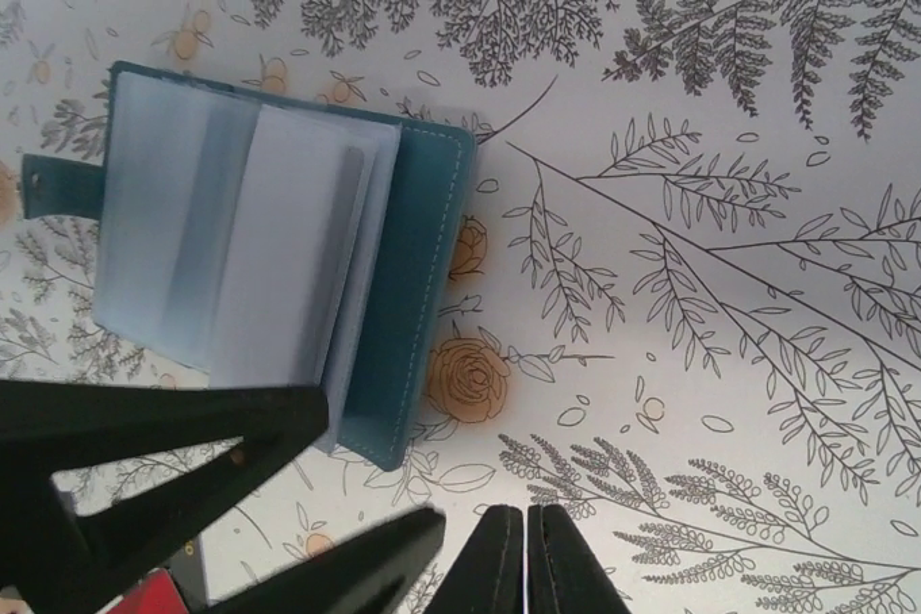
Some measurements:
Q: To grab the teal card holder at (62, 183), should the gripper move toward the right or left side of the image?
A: Left.
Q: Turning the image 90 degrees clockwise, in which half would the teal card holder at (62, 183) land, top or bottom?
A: Top.
